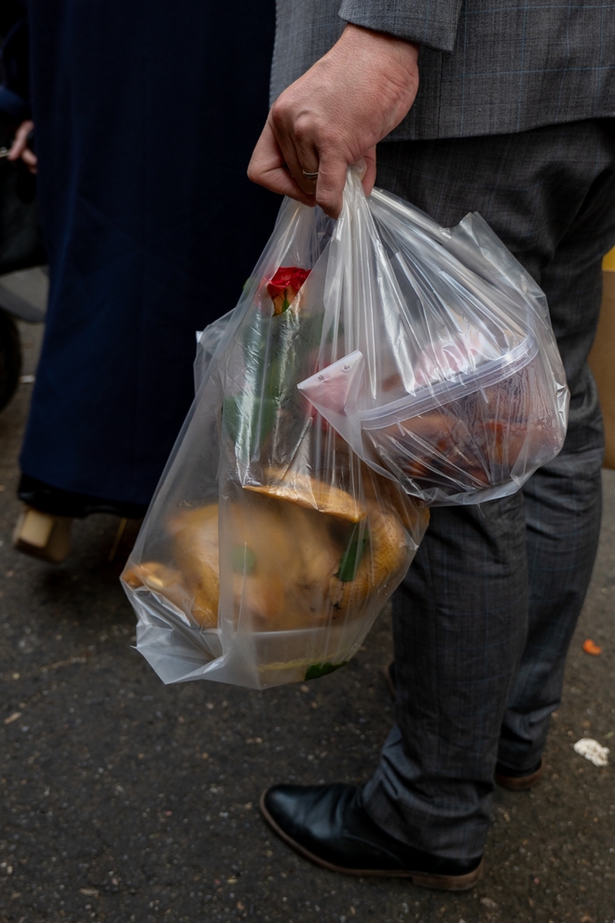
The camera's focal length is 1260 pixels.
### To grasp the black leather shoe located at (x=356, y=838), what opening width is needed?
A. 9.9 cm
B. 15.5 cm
A

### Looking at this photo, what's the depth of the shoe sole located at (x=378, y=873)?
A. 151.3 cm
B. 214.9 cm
A

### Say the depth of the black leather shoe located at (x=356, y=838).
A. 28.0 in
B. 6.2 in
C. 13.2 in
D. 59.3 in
D

